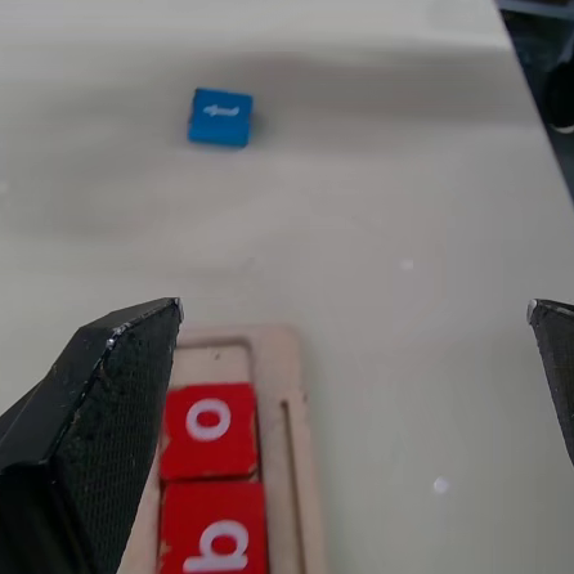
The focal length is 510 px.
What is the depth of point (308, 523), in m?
0.156
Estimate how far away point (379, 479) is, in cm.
16.9
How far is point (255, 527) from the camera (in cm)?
15.1
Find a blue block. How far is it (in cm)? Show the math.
Location: (220, 120)
Endpoints: (191, 114), (250, 121)
Size in pixels = √((250 - 191)² + (121 - 114)²) = 59 px
Real size ≈ 2.8 cm
Depth = focal length × real size / size in pixels = 510 × 2.8 / 59 = 24.2 cm
